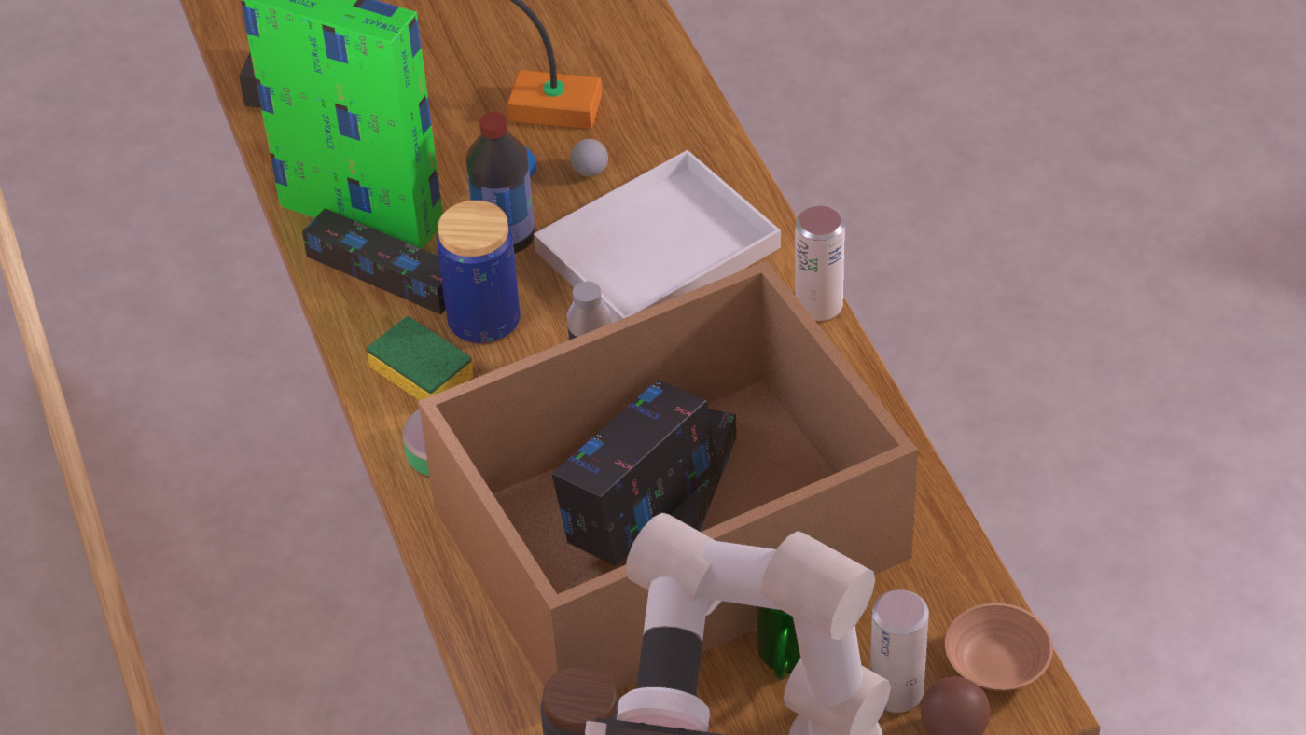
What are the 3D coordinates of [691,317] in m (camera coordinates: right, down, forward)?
(0.040, -0.052, 2.770)

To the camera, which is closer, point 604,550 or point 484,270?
point 604,550

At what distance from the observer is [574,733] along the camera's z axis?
2.459 m

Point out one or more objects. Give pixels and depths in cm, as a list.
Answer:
- box (635, 470): 265.1 cm

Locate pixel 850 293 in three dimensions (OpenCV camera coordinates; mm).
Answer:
(290, -109, 3928)

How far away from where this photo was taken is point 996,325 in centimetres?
387.3

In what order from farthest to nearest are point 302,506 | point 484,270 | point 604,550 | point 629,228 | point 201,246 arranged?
point 201,246, point 302,506, point 629,228, point 484,270, point 604,550

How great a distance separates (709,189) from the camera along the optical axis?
310.6 centimetres

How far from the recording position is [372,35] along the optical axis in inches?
111.59

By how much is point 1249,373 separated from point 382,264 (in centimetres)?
141.0

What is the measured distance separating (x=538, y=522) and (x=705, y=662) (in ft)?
0.819

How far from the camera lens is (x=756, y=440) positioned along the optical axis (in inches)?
111.86

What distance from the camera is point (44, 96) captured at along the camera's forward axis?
14.079 ft

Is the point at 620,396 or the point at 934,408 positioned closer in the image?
the point at 620,396

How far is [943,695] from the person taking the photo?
8.317ft

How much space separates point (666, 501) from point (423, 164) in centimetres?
53.2

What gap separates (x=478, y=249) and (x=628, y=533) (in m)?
0.374

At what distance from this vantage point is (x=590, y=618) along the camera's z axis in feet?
8.293
